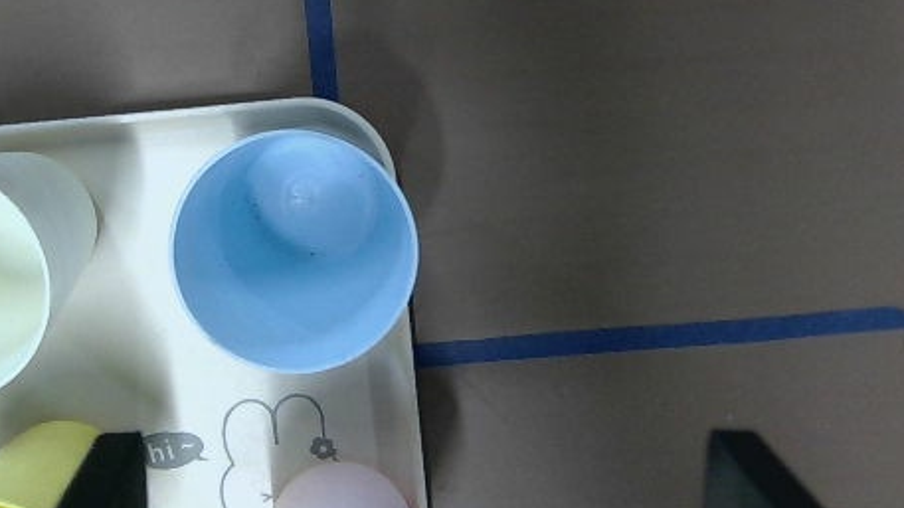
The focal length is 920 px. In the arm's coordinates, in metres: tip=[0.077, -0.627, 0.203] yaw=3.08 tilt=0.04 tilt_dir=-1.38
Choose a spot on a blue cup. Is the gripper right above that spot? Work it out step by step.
Blue cup: pixel (293, 226)
Going straight down, the gripper lands at: (410, 272)
Error right in the image: about -0.044 m
Error up in the image: about 0.000 m
Image right, in the arm's axes = (cos(yaw), sin(yaw)) = (cos(3.08), sin(3.08)) = (-0.998, 0.062)
Image up, in the arm's axes = (-sin(yaw), cos(yaw)) = (-0.062, -0.998)
Move = error right * image right + error up * image up = -0.044 * (-0.998, 0.062) + 0.000 * (-0.062, -0.998) = (0.044, -0.003) m
Target = tip + move = (0.077, -0.627) + (0.044, -0.003) = (0.121, -0.630) m
Distance to move = sqrt(0.044^2 + (-0.003)^2) = 0.044 m
Lined up (within 0.02 m)? 0.044 >= 0.02, so no
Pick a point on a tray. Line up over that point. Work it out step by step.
Tray: pixel (123, 362)
Going straight down, the gripper lands at: (410, 272)
Error right in the image: about -0.116 m
Error up in the image: about -0.055 m
Image right, in the arm's axes = (cos(yaw), sin(yaw)) = (cos(3.08), sin(3.08)) = (-0.998, 0.062)
Image up, in the arm's axes = (-sin(yaw), cos(yaw)) = (-0.062, -0.998)
Move = error right * image right + error up * image up = -0.116 * (-0.998, 0.062) + (-0.055) * (-0.062, -0.998) = (0.119, 0.048) m
Target = tip + move = (0.077, -0.627) + (0.119, 0.048) = (0.196, -0.579) m
Distance to move = sqrt(0.119^2 + 0.048^2) = 0.128 m
Lined up already (within 0.02 m)? 0.128 >= 0.02, so no
